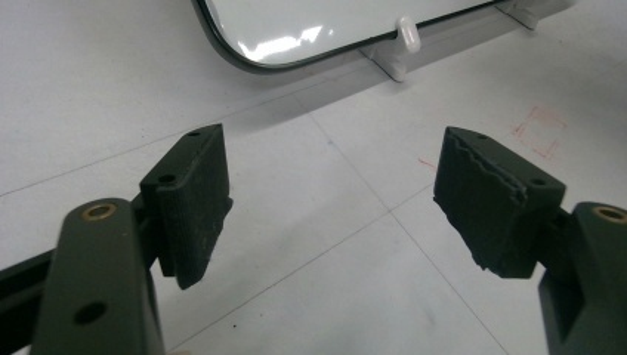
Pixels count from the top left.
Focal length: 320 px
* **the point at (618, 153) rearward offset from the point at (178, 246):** 14 cm.
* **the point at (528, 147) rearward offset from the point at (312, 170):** 4 cm.
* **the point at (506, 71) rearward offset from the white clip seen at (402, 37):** 5 cm.
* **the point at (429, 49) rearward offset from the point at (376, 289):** 11 cm.
